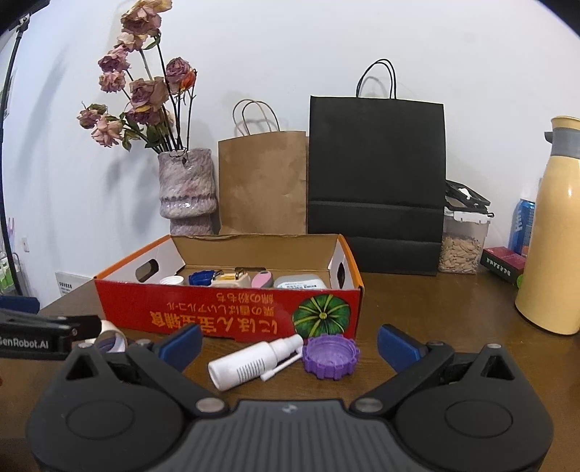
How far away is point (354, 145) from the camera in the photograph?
0.443 m

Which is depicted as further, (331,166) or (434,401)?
(331,166)

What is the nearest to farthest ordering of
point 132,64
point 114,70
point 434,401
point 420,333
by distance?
point 434,401
point 420,333
point 114,70
point 132,64

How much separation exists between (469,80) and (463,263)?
0.435m

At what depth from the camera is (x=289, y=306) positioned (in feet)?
0.886

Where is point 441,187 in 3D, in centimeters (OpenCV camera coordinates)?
(27.3, -13.5, 42.0)

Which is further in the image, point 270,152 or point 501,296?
point 270,152

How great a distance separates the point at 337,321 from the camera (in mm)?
273

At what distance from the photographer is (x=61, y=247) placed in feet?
2.852

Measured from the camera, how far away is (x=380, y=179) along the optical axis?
0.448 meters

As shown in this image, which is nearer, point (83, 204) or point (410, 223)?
point (410, 223)

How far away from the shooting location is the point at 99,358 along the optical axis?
65 millimetres

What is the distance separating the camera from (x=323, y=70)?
49.2 cm

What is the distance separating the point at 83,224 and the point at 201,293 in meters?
0.877

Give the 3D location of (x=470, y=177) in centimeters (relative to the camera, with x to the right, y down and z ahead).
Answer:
(41.5, -19.5, 50.0)

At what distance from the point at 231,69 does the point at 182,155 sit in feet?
0.877

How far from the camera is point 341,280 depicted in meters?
0.370

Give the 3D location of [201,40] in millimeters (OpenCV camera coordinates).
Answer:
(-240, -592, 507)

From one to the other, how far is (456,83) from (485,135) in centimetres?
14.0

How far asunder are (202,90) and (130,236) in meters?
0.496

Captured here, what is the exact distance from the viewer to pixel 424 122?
1.294ft

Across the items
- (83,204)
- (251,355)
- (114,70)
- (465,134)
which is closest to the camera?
(251,355)

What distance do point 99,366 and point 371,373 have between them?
240 millimetres
